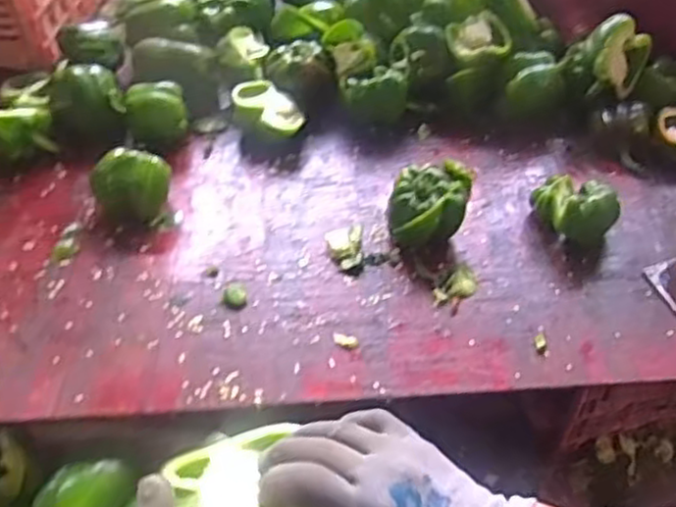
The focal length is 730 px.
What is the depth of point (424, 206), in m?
0.75
